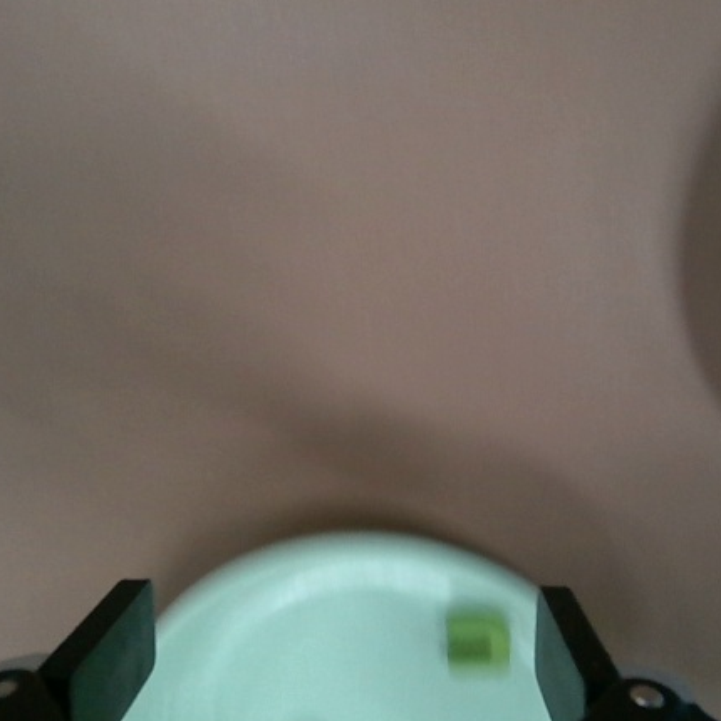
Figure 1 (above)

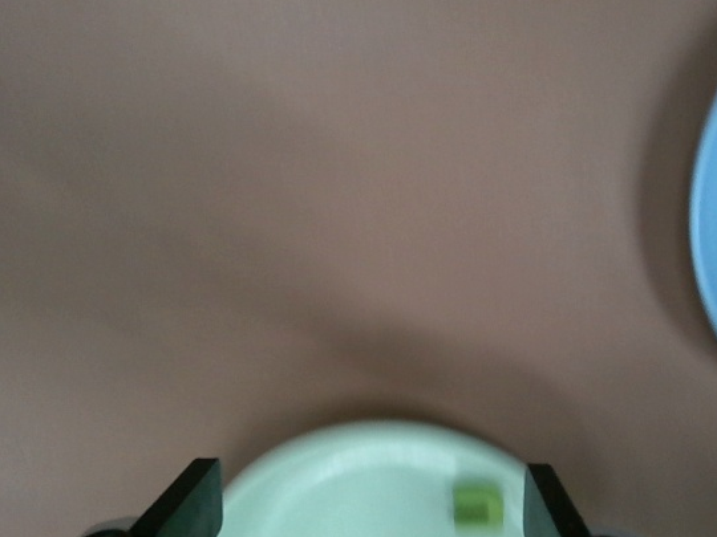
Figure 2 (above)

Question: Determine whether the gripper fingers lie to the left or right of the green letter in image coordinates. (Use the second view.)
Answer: Left

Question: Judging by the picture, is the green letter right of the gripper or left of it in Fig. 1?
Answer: Right

